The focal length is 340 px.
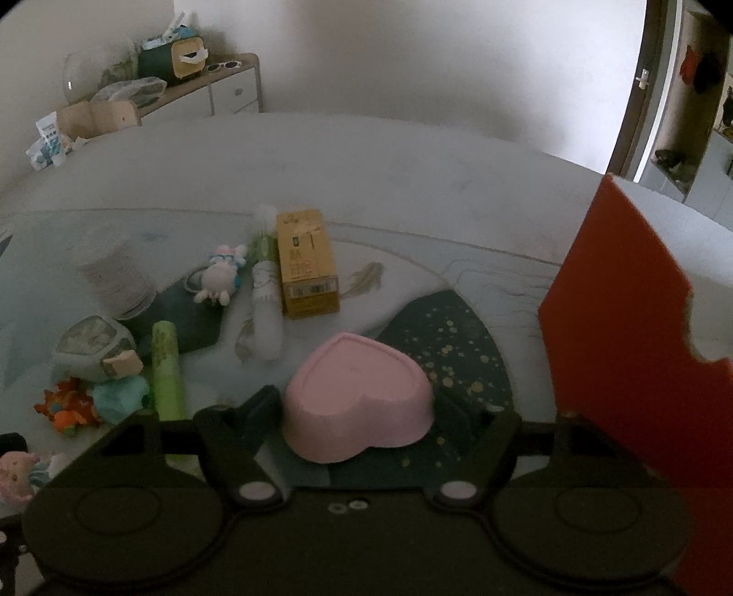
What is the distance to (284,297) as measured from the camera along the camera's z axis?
0.197 m

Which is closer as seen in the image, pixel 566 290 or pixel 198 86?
pixel 566 290

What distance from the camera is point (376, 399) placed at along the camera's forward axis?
135 millimetres

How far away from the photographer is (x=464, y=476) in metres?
0.062

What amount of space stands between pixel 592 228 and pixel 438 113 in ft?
3.252

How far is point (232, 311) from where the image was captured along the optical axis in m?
0.198

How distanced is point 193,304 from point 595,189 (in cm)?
46.7

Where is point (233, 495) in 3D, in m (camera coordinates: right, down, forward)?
(-0.023, 0.032, 0.052)

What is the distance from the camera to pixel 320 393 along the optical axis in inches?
5.22

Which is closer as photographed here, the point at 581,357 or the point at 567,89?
the point at 581,357

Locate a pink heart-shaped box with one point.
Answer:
(358, 394)

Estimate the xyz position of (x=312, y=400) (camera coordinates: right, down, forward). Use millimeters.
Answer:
(-19, 34, 131)

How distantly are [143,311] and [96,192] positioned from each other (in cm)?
30.2

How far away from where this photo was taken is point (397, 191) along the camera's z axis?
0.294 metres

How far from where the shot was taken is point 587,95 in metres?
0.723

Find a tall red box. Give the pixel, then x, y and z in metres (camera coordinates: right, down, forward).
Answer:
[619,344], at (0.105, 0.012, 0.110)

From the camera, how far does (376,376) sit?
138 millimetres

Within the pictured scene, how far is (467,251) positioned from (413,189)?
95mm

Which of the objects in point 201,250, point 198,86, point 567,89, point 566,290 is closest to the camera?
point 566,290
